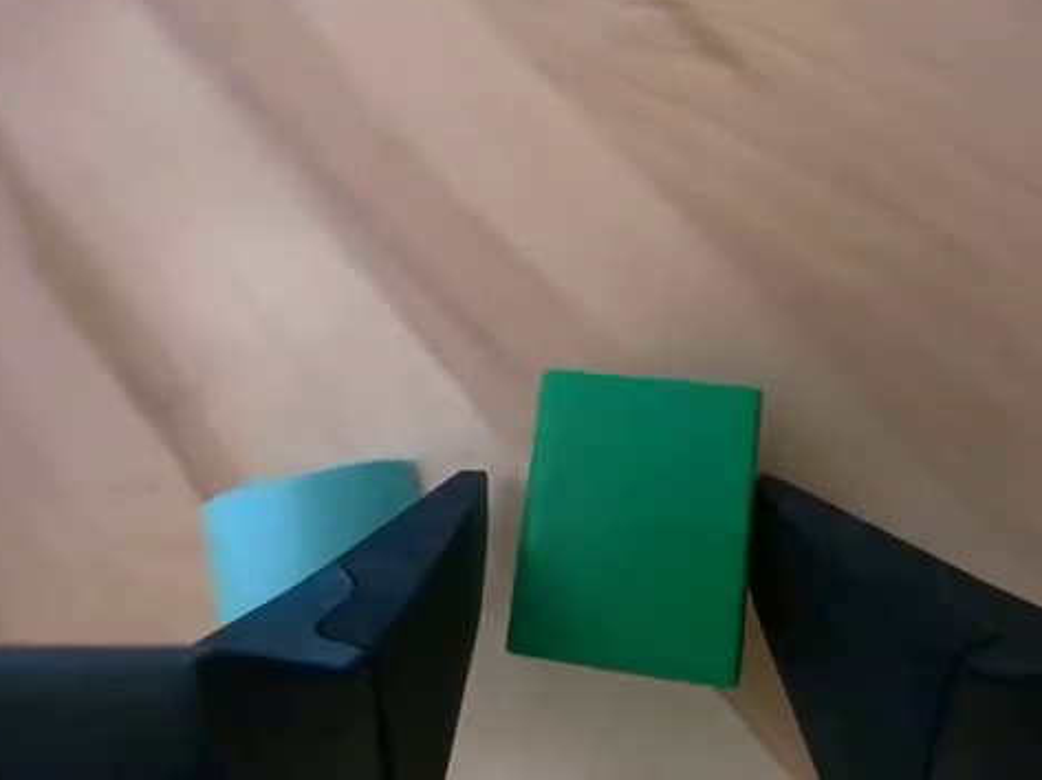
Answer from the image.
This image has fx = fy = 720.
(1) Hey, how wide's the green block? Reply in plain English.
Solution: About 2.8 centimeters.
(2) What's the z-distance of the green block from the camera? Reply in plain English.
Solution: Roughly 9.0 centimeters from the viewpoint.
